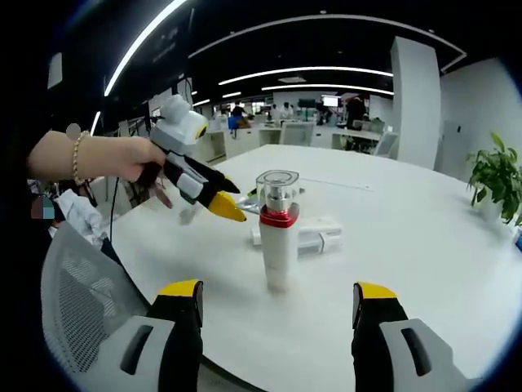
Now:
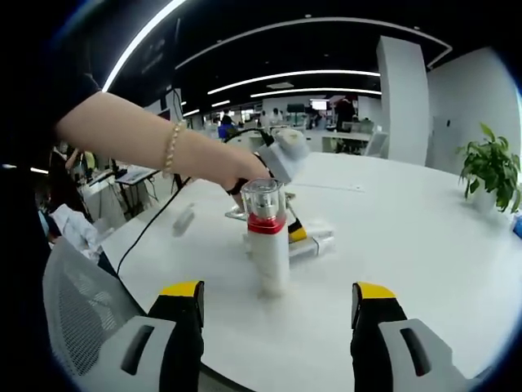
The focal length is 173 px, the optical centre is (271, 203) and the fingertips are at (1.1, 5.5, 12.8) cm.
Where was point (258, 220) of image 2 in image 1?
[271, 212]
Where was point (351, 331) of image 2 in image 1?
[352, 331]
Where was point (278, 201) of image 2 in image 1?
[292, 195]
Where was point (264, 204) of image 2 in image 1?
[278, 197]
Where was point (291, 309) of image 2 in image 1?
[296, 305]
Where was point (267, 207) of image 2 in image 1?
[280, 200]
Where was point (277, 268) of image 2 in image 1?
[285, 263]
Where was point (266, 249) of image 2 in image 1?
[276, 243]
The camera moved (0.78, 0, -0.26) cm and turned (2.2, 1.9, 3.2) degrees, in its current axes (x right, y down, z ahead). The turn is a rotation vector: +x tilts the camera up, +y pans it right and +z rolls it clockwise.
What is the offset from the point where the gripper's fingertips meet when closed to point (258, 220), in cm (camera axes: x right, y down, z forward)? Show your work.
In image 1: (271, 212)
Lens distortion: small
Without the rotation = (271, 212) rotated by (-2.2, -1.9, -3.2) degrees = (266, 219)
Parallax in x = 266 - 258 = 8 px, too small to triangulate
Depth ~ 17.9 cm
Right of the camera = (x - centre x) * depth / focal length = (258 - 271) * 17.9 / 173 = -1.3 cm
Down from the camera = (y - centre y) * depth / focal length = (220 - 203) * 17.9 / 173 = 1.8 cm
From the fingertips = (right, down, depth) - fingertips = (-1.3, 1.8, 17.9) - (1.1, 5.5, 12.8) = (-2.4, -3.7, 5.1) cm
Between the fingers? no
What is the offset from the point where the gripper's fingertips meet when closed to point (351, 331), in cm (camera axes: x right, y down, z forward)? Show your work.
In image 1: (352, 331)
Lens distortion: too large to triangulate
Depth ~ 16.0 cm
Right of the camera ~ 10.3 cm
Down from the camera ~ 16.7 cm
From the fingertips = (right, down, depth) - fingertips = (10.3, 16.7, 16.0) - (1.1, 5.5, 12.8) = (9.2, 11.2, 3.2) cm
Between the fingers? no
